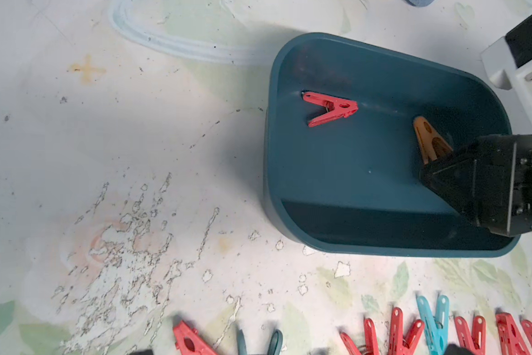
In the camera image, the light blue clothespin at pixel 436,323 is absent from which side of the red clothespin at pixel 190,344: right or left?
left
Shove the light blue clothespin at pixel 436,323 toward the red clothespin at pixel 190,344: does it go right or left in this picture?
left
